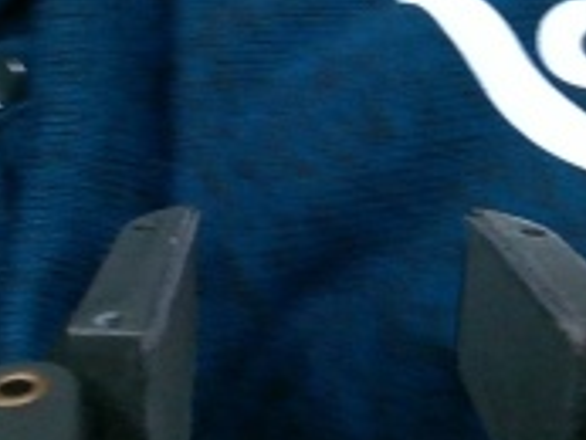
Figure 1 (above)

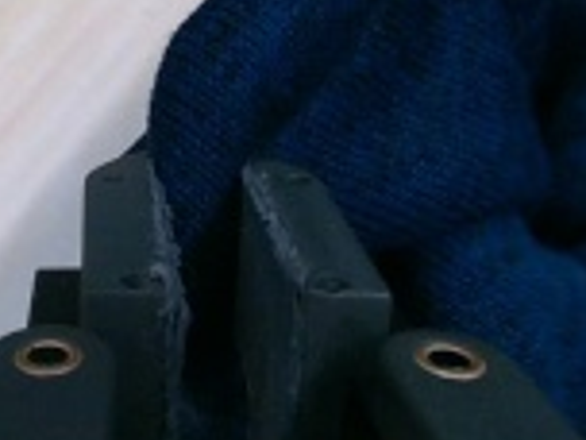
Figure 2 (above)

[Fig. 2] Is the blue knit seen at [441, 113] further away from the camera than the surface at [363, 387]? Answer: yes
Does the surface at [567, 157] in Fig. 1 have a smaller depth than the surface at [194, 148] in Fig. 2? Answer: no
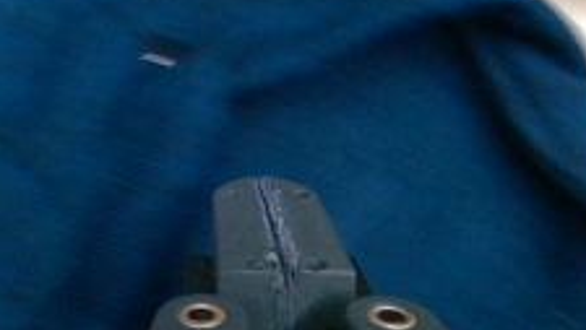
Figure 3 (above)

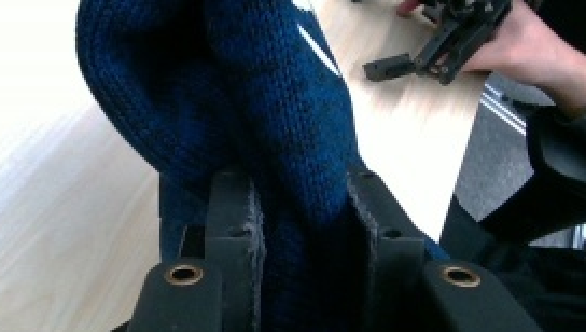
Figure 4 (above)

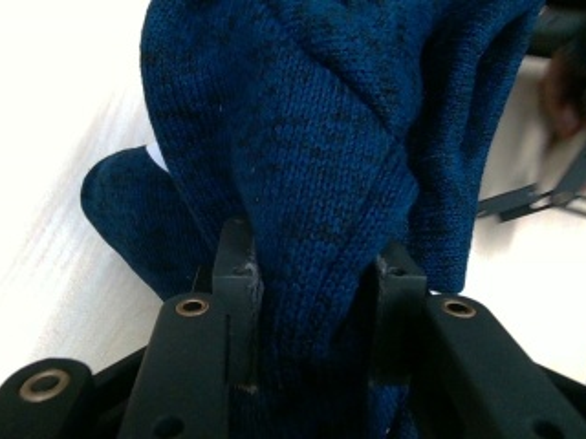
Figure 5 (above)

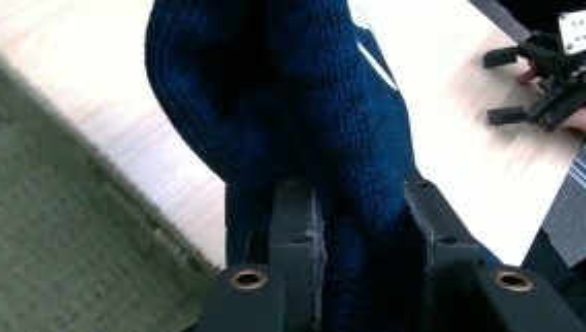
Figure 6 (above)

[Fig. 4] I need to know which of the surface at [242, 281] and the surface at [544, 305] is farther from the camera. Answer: surface at [544, 305]
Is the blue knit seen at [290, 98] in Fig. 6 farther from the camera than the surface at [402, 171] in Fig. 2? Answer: no
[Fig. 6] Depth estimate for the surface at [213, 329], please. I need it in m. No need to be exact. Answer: 0.06
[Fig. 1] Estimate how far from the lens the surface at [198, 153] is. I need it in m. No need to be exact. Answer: 0.13
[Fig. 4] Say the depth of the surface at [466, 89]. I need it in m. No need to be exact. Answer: 0.49
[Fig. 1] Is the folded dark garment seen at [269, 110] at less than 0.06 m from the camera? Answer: no
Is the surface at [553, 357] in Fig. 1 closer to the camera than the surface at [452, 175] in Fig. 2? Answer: yes
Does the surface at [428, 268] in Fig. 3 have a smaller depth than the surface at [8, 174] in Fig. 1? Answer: no
